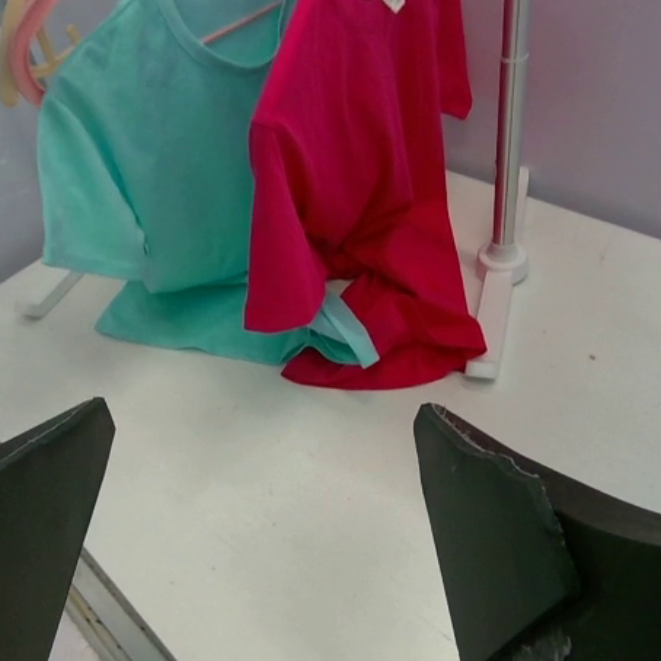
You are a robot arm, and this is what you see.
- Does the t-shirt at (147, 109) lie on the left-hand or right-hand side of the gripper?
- left
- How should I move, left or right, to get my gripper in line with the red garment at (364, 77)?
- right
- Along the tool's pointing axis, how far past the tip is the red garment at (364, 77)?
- 401 mm
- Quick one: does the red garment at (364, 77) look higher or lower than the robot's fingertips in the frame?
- higher
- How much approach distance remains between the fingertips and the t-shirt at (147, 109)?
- 412 mm
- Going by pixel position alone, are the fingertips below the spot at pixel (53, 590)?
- no
